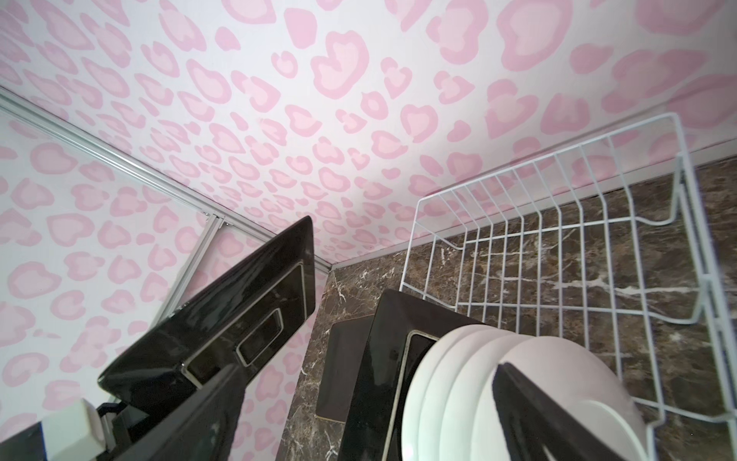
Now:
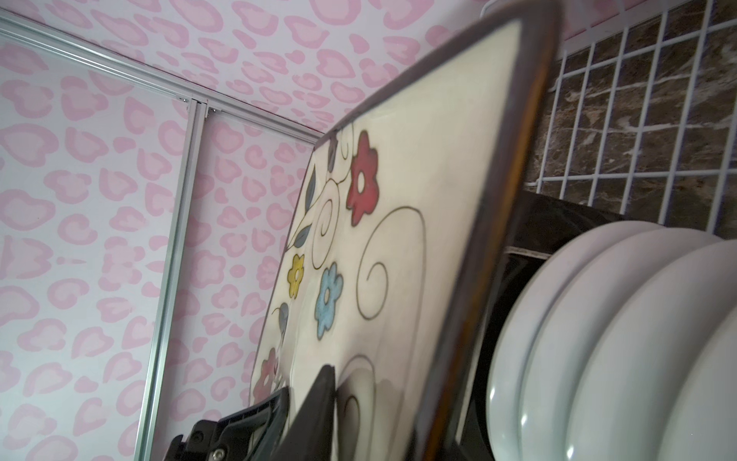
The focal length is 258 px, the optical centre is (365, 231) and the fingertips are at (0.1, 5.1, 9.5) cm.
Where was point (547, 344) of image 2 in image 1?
[432, 388]
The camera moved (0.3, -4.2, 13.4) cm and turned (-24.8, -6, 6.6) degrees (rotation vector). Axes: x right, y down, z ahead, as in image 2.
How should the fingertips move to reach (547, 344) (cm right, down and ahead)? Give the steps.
Match in image 1: (432, 388)
Lens distortion: small, but non-square pixels can throw off triangulation
Depth ≈ 14.0 cm
Right of the camera ≈ 9.9 cm
Down from the camera ≈ 5.7 cm
Offset = (right, down, depth) − fingertips = (9.9, 5.7, 14.0) − (0.1, 5.1, 9.5) = (9.8, 0.6, 4.5) cm
Between the fingers? no
